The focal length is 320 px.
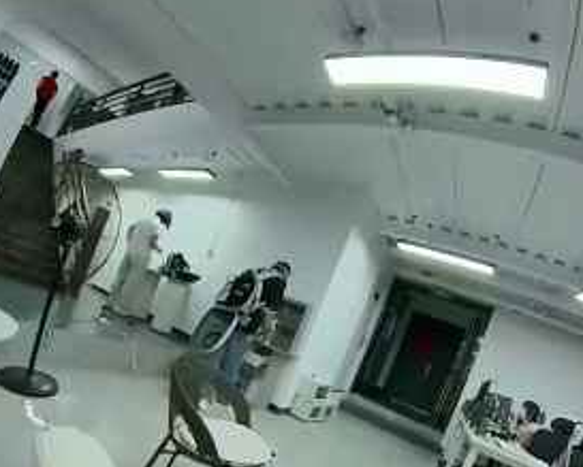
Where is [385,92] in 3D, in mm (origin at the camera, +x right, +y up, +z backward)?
(703, 1111, -2535)

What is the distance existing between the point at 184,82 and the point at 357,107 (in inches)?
58.37

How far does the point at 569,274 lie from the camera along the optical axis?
3.195 meters

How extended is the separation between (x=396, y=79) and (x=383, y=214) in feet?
9.060

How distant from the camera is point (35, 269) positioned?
11.720 ft

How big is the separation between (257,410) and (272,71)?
3.254 metres

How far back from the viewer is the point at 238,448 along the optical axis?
3.416ft

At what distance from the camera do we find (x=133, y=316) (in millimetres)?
4133

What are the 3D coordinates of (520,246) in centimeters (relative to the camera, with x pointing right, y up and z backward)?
(268.8, 1.0, -346.6)

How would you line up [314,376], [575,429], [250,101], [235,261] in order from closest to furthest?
[575,429] → [250,101] → [314,376] → [235,261]

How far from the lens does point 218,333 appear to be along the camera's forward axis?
8.379 ft

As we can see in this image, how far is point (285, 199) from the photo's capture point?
4.403 m

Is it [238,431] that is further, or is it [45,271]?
[45,271]

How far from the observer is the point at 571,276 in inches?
125.07

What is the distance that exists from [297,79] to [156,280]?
3.168 m

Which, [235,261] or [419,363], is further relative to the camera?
[419,363]

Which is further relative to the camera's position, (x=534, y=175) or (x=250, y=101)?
(x=250, y=101)

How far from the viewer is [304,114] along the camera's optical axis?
304.3cm

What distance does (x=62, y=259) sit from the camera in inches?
69.60

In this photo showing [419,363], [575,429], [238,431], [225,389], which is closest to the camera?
[238,431]

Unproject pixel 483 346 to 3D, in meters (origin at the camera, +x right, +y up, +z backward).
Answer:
(3.120, -1.626, -4.508)

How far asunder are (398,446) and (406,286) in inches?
106.44

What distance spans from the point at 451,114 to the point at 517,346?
3983 millimetres
